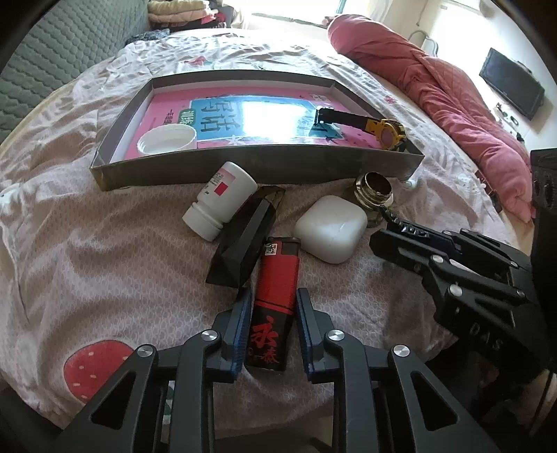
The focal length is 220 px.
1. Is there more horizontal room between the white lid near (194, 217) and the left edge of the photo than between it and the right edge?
No
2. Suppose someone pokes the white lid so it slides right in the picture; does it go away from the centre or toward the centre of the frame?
Toward the centre
